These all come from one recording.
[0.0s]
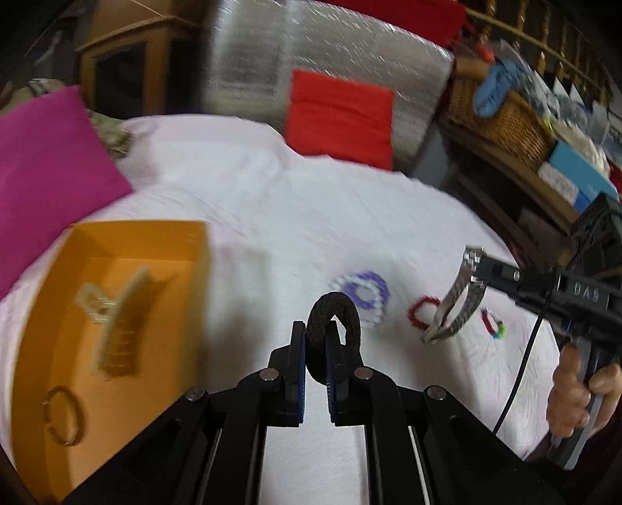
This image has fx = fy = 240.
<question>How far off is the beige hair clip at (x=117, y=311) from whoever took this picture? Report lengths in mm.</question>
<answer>~167 mm</answer>
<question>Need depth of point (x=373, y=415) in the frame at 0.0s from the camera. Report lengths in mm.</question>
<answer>~60 mm</answer>
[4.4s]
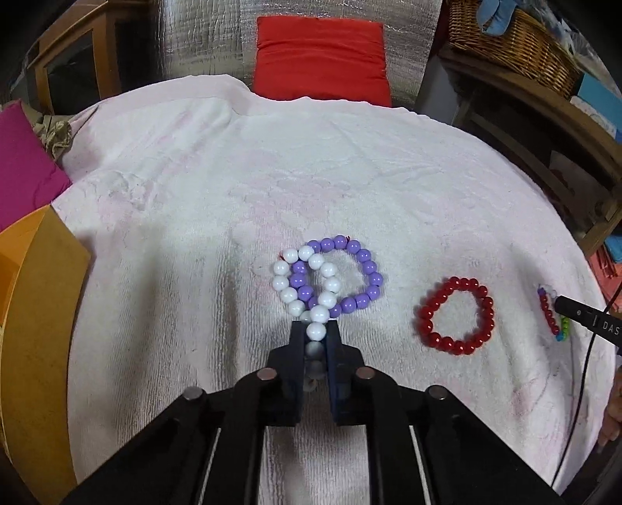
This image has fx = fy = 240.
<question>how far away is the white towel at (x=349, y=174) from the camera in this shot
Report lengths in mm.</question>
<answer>~215 mm</answer>
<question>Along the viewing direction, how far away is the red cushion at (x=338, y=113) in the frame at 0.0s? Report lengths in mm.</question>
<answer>~695 mm</answer>
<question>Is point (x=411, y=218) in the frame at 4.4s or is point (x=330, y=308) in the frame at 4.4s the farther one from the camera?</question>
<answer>point (x=411, y=218) in the frame at 4.4s</answer>
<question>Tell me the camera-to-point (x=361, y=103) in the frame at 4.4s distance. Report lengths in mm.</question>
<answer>~431 mm</answer>
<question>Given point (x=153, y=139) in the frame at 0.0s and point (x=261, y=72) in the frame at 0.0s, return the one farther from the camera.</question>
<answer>point (x=261, y=72) in the frame at 0.0s</answer>
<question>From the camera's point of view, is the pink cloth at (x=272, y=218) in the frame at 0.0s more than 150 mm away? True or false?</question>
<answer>true</answer>
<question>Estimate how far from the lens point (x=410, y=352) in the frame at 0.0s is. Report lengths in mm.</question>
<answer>~240 mm</answer>
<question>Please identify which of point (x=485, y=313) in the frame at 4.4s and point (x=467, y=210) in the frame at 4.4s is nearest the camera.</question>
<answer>point (x=485, y=313) in the frame at 4.4s</answer>
